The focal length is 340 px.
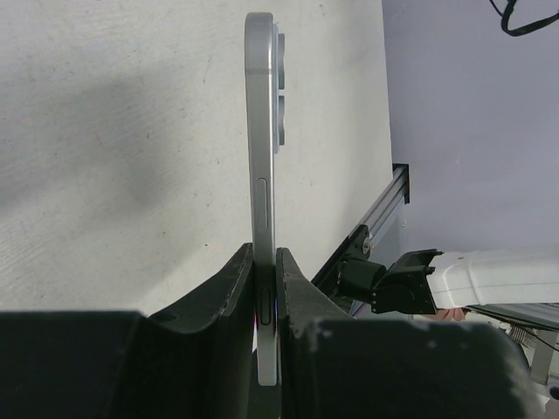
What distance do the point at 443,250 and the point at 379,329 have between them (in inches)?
31.99

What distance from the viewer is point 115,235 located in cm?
24.3

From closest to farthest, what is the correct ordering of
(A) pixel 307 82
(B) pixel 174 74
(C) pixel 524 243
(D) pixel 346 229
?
(B) pixel 174 74
(A) pixel 307 82
(D) pixel 346 229
(C) pixel 524 243

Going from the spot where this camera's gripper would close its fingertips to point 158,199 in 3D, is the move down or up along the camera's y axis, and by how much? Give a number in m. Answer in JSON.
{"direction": "up", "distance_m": 0.028}

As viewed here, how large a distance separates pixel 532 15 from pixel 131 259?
598 mm

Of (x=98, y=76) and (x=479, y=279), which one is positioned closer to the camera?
(x=98, y=76)

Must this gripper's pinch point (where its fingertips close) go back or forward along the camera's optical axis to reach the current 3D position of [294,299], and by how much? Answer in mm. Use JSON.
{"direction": "back", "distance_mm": 62}

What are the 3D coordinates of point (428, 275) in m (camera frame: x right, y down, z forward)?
(0.188, 0.077, 0.426)

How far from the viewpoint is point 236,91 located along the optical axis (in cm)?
31.4

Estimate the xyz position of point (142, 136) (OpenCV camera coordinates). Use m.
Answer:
(-0.098, -0.056, 0.248)

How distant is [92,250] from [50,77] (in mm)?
109

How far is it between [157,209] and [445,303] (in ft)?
1.172

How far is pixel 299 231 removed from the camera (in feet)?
1.419

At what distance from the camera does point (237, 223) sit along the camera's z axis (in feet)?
1.118

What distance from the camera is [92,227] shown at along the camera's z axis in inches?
9.00

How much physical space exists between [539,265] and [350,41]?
0.358 m

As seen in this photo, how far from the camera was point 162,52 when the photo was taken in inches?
9.89

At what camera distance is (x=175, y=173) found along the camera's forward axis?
27.5cm

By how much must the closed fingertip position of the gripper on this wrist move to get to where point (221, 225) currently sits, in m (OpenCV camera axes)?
(-0.048, -0.006, 0.174)

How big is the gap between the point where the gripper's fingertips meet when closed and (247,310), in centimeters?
4.0

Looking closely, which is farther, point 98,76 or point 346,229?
point 346,229

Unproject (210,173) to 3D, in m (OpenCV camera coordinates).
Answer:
(-0.060, -0.036, 0.304)

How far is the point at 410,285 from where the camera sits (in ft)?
1.448

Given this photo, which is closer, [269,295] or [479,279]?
[269,295]

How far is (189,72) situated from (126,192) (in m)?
0.108

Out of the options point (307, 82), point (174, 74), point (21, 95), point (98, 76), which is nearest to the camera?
point (21, 95)

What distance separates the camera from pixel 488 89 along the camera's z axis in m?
0.548
